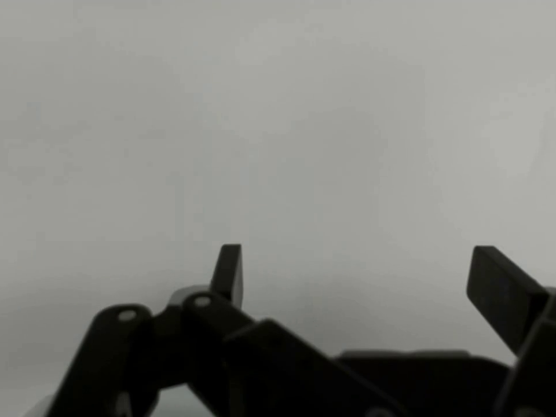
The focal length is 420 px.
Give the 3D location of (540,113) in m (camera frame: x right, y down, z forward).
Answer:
(0.195, -0.070, 0.316)

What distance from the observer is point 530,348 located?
89mm

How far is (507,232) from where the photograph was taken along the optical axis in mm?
311

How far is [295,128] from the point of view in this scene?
0.921 feet

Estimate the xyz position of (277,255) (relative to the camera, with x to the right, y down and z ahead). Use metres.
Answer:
(-0.001, 0.031, 0.279)

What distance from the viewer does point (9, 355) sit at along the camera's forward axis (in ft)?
0.82

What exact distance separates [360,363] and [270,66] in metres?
0.23

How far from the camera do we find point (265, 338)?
0.09 meters

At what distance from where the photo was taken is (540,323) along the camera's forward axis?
0.322ft

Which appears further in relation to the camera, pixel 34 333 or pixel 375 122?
pixel 375 122

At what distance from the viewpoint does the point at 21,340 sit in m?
0.25

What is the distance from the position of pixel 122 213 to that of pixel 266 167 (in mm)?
94

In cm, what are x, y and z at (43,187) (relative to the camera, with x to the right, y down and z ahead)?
(-13.8, -1.2, 25.2)

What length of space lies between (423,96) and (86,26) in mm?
223

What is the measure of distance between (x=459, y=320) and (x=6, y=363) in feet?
0.97

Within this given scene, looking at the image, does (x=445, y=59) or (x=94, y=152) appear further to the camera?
(x=445, y=59)

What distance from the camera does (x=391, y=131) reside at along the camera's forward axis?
293 mm

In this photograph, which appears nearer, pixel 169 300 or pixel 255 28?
pixel 169 300

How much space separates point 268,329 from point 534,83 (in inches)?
12.40

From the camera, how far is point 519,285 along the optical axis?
128mm

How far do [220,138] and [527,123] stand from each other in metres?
0.23
